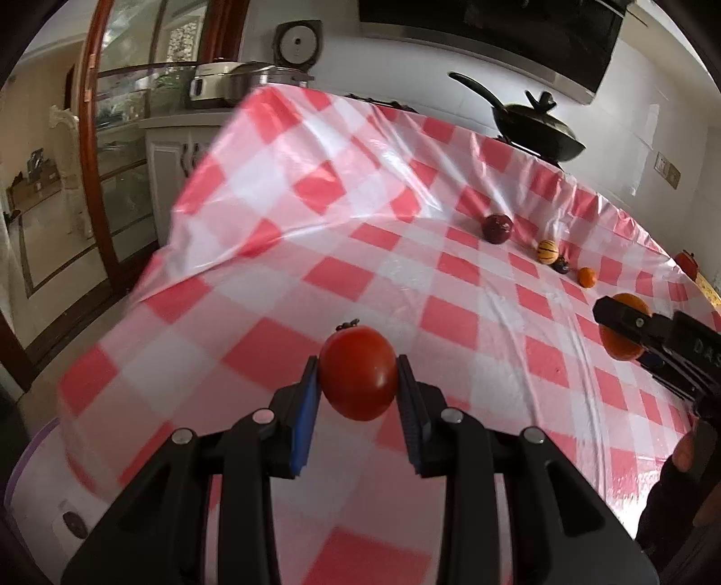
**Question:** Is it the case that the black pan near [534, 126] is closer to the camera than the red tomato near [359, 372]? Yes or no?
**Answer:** no

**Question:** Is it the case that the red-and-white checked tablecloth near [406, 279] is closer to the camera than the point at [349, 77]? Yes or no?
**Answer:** yes

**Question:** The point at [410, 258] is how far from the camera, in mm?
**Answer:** 322 millimeters

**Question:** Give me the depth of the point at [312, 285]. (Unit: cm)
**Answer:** 24.9 centimeters

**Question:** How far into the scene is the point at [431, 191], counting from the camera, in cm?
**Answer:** 46.6 centimeters

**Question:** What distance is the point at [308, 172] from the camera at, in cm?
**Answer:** 28.9 centimeters

